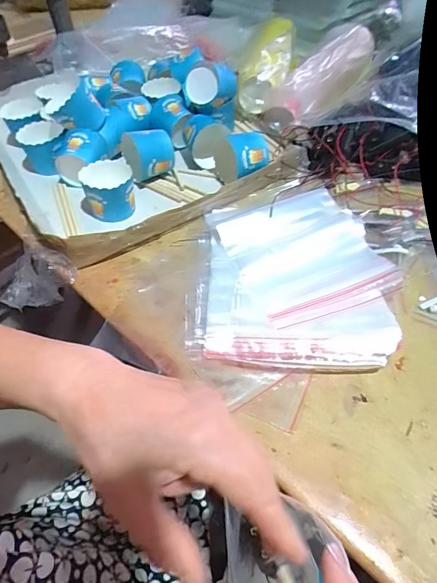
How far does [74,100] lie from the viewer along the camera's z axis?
0.441 meters

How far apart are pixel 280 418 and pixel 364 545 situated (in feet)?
0.299

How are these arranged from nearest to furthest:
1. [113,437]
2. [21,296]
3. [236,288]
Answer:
[113,437] → [236,288] → [21,296]

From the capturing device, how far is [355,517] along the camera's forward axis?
24.0cm

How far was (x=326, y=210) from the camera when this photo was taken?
15.88 inches

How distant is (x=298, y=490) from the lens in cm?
25.0

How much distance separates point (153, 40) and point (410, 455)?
0.723m

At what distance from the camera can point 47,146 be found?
0.464 m

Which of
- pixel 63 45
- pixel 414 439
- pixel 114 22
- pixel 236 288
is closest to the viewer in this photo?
pixel 414 439

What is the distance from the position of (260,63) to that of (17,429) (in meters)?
1.015

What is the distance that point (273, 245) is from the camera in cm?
38.6

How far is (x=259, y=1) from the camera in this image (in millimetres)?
865

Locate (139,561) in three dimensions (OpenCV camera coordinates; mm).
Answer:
(-77, 264, 364)

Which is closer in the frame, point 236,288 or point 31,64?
point 236,288

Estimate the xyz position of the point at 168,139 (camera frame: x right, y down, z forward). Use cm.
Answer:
(-6.2, -18.7, 45.8)

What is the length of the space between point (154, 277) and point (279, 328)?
143mm

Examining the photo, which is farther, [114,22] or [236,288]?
[114,22]

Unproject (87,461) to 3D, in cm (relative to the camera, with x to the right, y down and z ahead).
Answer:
(-6.8, 8.8, 19.2)

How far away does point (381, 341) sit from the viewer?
0.298 metres

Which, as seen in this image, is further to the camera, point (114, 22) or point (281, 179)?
point (114, 22)

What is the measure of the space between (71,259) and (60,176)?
0.552 feet

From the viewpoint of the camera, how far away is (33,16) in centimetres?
104.3

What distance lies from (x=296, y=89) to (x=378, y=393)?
395mm
